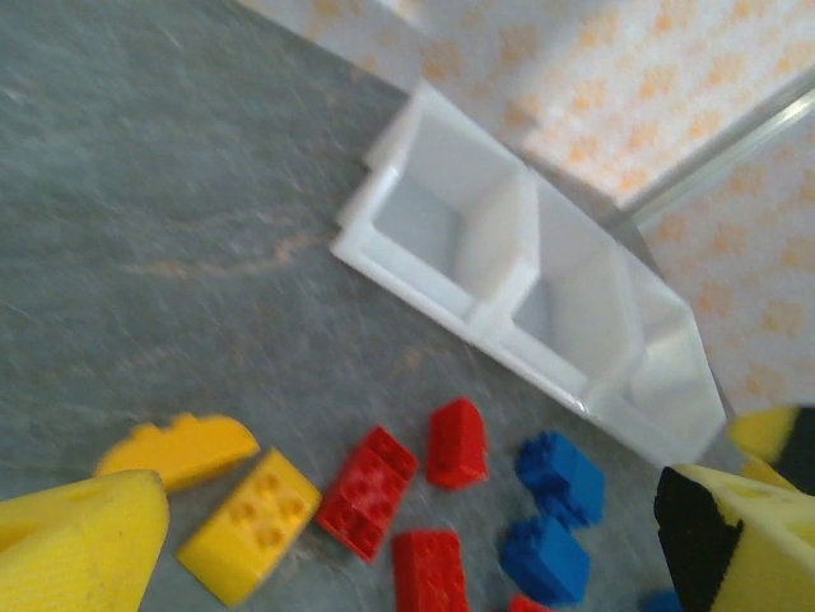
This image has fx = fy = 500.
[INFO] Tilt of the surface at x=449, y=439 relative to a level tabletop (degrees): 90
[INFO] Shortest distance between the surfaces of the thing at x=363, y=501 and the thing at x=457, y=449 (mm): 21
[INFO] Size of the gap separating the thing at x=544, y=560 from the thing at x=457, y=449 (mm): 42
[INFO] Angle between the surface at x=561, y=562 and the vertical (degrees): 88
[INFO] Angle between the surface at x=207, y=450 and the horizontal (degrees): 2
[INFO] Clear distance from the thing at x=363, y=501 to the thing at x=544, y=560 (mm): 81
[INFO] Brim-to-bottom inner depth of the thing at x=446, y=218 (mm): 77
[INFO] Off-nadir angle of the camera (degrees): 51
